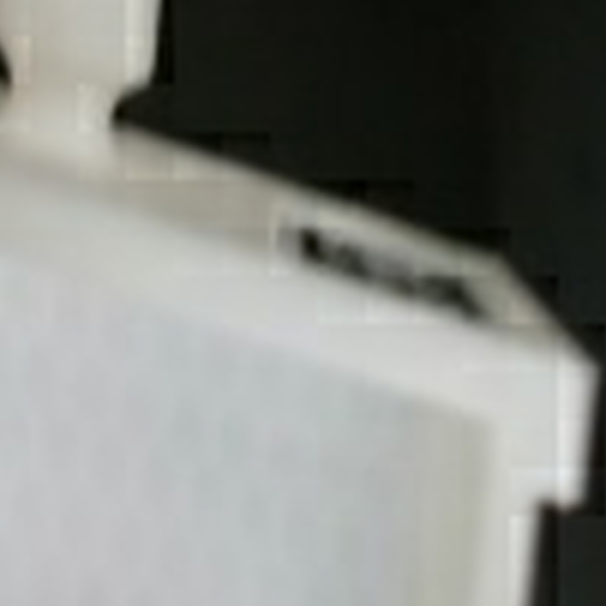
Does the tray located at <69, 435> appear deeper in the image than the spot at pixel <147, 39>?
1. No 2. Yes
2. Yes
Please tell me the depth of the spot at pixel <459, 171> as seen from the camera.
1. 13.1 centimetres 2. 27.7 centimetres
1. 13.1 centimetres
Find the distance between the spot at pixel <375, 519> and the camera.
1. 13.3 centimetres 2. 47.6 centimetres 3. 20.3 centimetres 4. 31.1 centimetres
1. 13.3 centimetres
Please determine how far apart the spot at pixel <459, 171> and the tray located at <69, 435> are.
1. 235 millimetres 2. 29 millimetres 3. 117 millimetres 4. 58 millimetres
4. 58 millimetres
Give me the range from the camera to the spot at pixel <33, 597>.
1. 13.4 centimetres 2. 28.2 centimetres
1. 13.4 centimetres
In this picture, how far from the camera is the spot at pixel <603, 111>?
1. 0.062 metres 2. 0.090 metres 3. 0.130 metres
3. 0.130 metres
